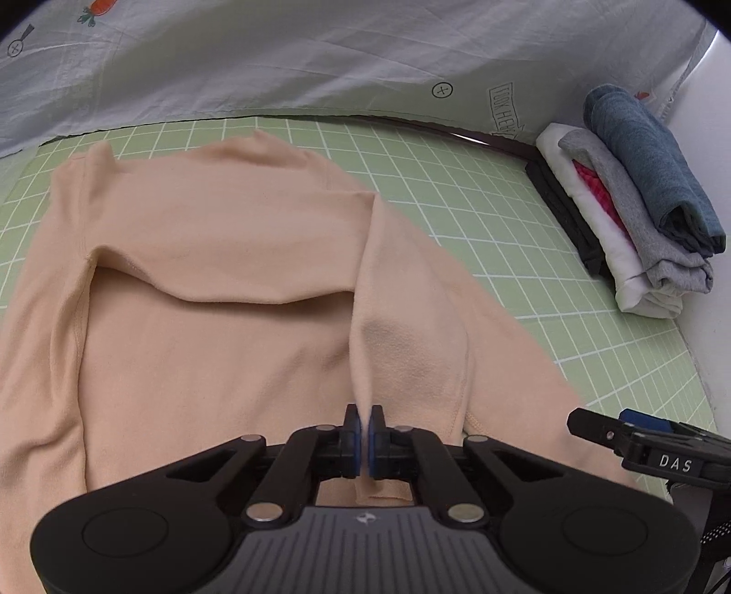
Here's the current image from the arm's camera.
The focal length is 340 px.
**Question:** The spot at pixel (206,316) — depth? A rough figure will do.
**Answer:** Looks like 190 millimeters.

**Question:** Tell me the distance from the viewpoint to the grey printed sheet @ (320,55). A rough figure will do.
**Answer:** The grey printed sheet @ (320,55) sits about 302 millimeters away.

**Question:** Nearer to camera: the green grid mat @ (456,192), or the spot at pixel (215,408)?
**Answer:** The spot at pixel (215,408) is closer.

